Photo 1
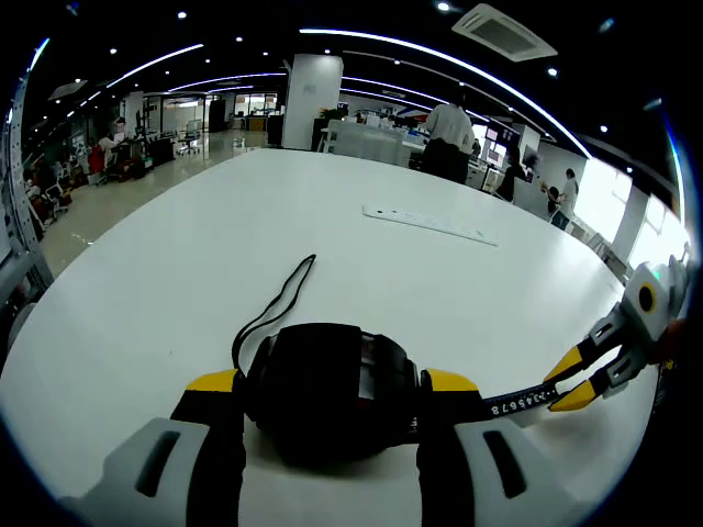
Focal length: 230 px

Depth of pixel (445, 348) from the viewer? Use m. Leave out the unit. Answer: 0.2
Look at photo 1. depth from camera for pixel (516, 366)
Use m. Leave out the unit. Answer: 0.2
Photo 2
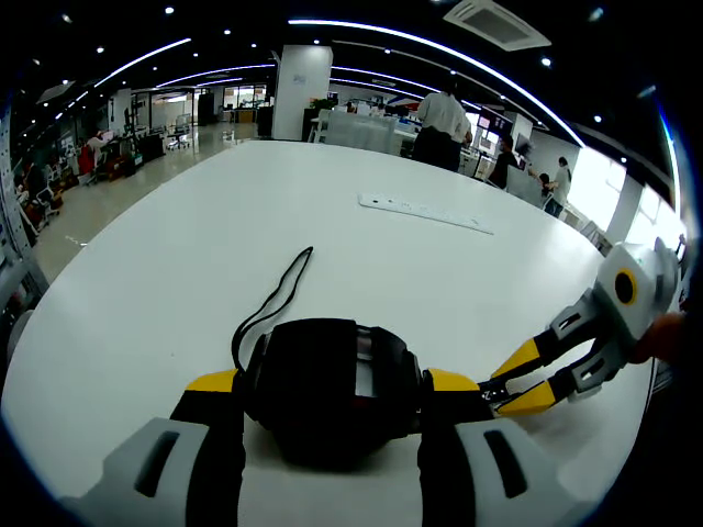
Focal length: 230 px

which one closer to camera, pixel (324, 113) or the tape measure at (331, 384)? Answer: tape measure at (331, 384)
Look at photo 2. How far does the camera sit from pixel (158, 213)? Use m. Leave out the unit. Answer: 0.3
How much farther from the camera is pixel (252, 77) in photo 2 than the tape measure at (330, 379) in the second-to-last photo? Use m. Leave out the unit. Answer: 4.2
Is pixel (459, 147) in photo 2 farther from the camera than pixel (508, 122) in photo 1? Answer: no
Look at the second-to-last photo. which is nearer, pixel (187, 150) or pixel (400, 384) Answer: pixel (400, 384)
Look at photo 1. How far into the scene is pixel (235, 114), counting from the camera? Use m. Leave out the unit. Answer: 5.0
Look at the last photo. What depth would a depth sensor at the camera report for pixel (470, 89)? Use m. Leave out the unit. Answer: 4.0
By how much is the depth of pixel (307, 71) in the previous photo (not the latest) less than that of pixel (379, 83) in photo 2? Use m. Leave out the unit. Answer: 1.0
